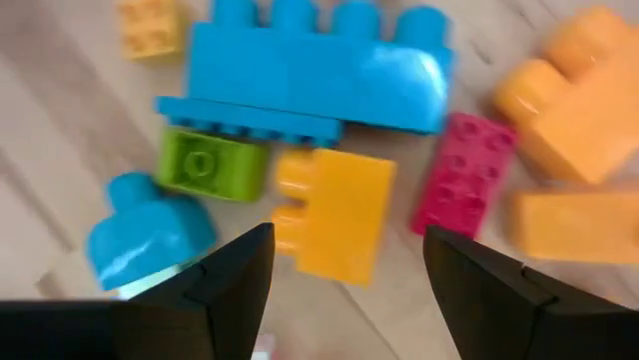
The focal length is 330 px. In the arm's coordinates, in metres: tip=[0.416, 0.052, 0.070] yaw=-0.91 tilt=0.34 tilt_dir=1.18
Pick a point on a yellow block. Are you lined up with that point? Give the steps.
Yellow block: pixel (334, 210)
Where the gripper would land: (359, 213)
Error right in the image ≈ -0.012 m
Error up in the image ≈ 0.001 m
Image right, in the arm's axes = (cos(yaw), sin(yaw)) = (cos(-0.91), sin(-0.91)) = (0.614, -0.790)
Image up, in the arm's axes = (-sin(yaw), cos(yaw)) = (0.790, 0.614)
Move = error right × image right + error up × image up = -0.012 × (0.614, -0.790) + 0.001 × (0.790, 0.614) = (-0.007, 0.010) m
Target = tip + move = (0.416, 0.052) + (-0.007, 0.010) = (0.409, 0.062) m
Length of the move = √((-0.007)² + 0.010²) = 0.012 m
Lined up (within 0.02 m)? 0.012 < 0.02, so yes
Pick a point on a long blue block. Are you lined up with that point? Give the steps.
Long blue block: pixel (311, 70)
Where the gripper would land: (359, 213)
Error right in the image ≈ -0.024 m
Error up in the image ≈ 0.068 m
Image right, in the arm's axes = (cos(yaw), sin(yaw)) = (cos(-0.91), sin(-0.91)) = (0.614, -0.790)
Image up, in the arm's axes = (-sin(yaw), cos(yaw)) = (0.790, 0.614)
Move = error right × image right + error up × image up = -0.024 × (0.614, -0.790) + 0.068 × (0.790, 0.614) = (0.039, 0.061) m
Target = tip + move = (0.416, 0.052) + (0.039, 0.061) = (0.455, 0.113) m
Length of the move = √(0.039² + 0.061²) = 0.072 m
Lined up (within 0.02 m)? 0.072 ≥ 0.02, so no
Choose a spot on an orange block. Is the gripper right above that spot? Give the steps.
Orange block: pixel (569, 91)
Where the gripper would land: (359, 213)
Error right in the image ≈ 0.089 m
Error up in the image ≈ 0.056 m
Image right, in the arm's axes = (cos(yaw), sin(yaw)) = (cos(-0.91), sin(-0.91)) = (0.614, -0.790)
Image up, in the arm's axes = (-sin(yaw), cos(yaw)) = (0.790, 0.614)
Move = error right × image right + error up × image up = 0.089 × (0.614, -0.790) + 0.056 × (0.790, 0.614) = (0.099, -0.036) m
Target = tip + move = (0.416, 0.052) + (0.099, -0.036) = (0.515, 0.016) m
Length of the move = √(0.099² + (-0.036)²) = 0.105 m
Lined up (within 0.02 m)? 0.105 ≥ 0.02, so no
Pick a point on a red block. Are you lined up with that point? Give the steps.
Red block: pixel (464, 169)
Where the gripper would land: (359, 213)
Error right in the image ≈ 0.050 m
Error up in the image ≈ 0.022 m
Image right, in the arm's axes = (cos(yaw), sin(yaw)) = (cos(-0.91), sin(-0.91)) = (0.614, -0.790)
Image up, in the arm's axes = (-sin(yaw), cos(yaw)) = (0.790, 0.614)
Move = error right × image right + error up × image up = 0.050 × (0.614, -0.790) + 0.022 × (0.790, 0.614) = (0.048, -0.026) m
Target = tip + move = (0.416, 0.052) + (0.048, -0.026) = (0.464, 0.026) m
Length of the move = √(0.048² + (-0.026)²) = 0.055 m
Lined up (within 0.02 m)? 0.055 ≥ 0.02, so no
